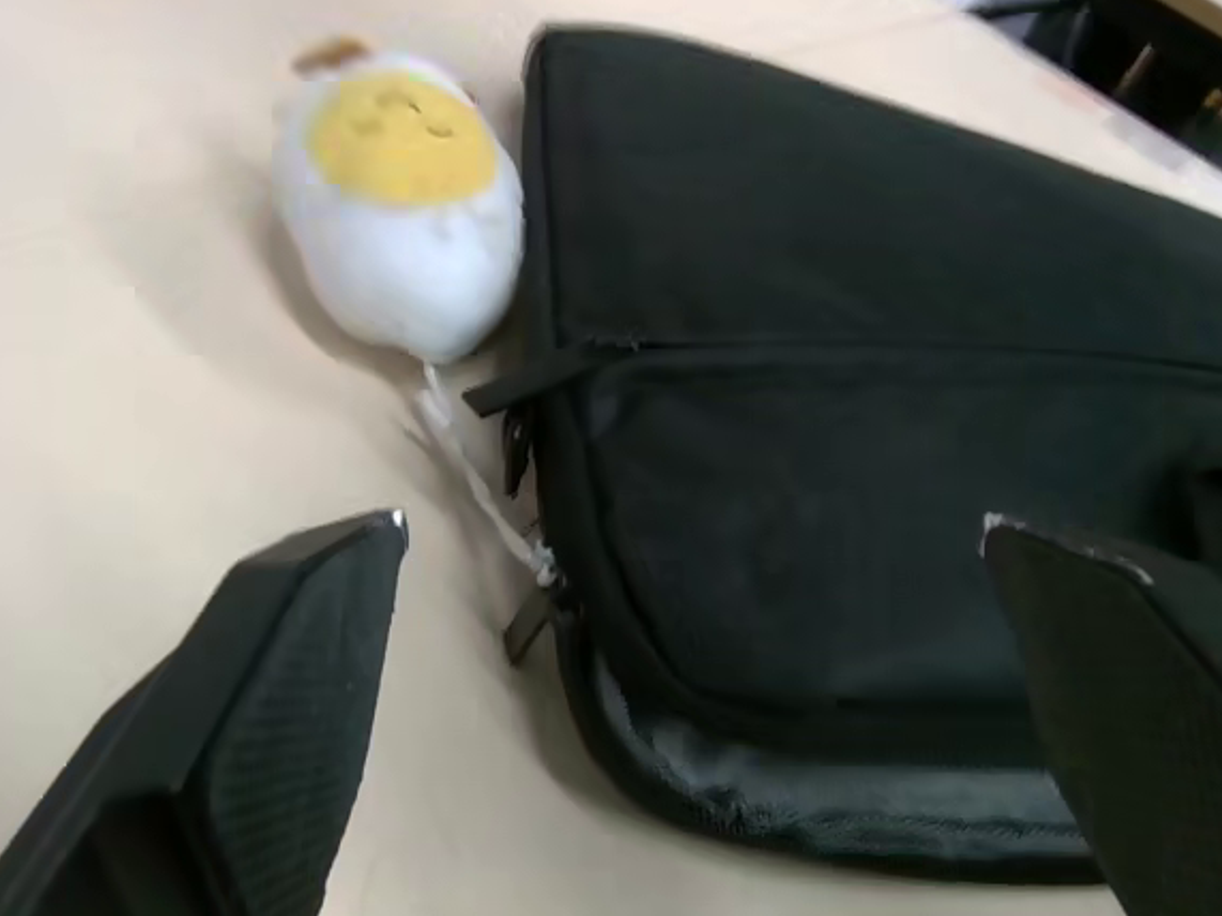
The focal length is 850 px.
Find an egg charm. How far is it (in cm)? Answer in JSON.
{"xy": [396, 185], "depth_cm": 21.5}
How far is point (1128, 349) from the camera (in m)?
0.25
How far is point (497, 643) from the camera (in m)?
0.18
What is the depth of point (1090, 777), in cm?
7.9
